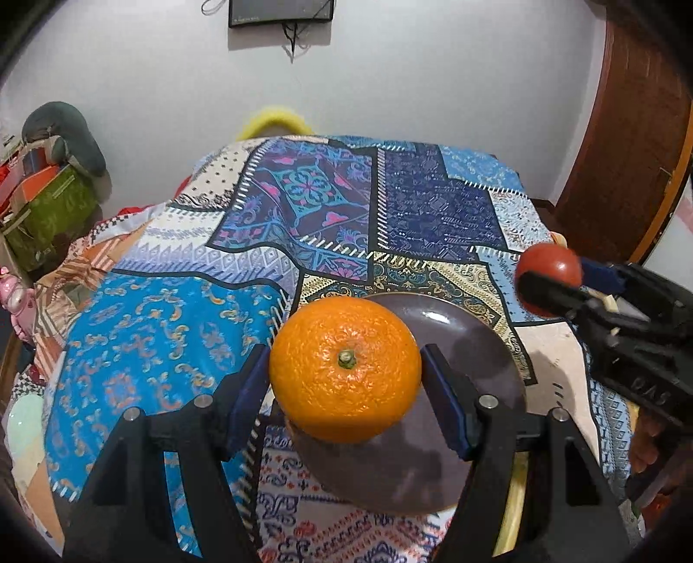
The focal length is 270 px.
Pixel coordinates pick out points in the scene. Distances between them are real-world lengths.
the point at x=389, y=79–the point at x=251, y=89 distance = 60.1 centimetres
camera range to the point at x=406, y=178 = 43.1 centimetres
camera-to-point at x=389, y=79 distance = 93.6 centimetres
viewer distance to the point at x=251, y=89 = 84.4 centimetres
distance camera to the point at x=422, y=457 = 15.5 centimetres
